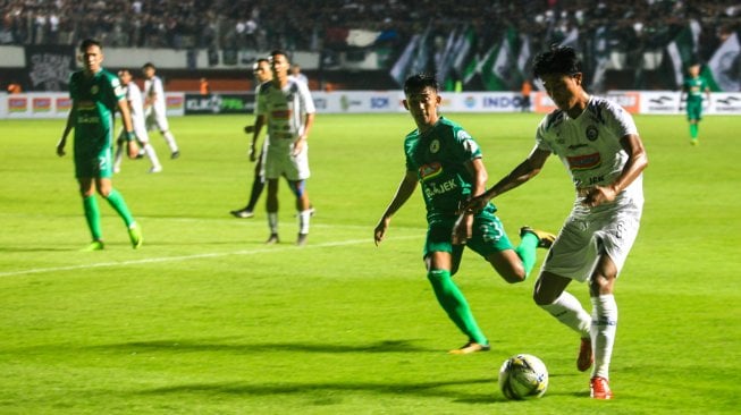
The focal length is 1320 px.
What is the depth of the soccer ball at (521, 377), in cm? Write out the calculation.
Edge pixels: (498, 377), (549, 377)
Real span: about 28.2 cm
Span in pixels = 549 - 498 = 51 px
Depth = focal length * real span / span in pixels = 1320 * 28.2 / 51 = 729.9 cm
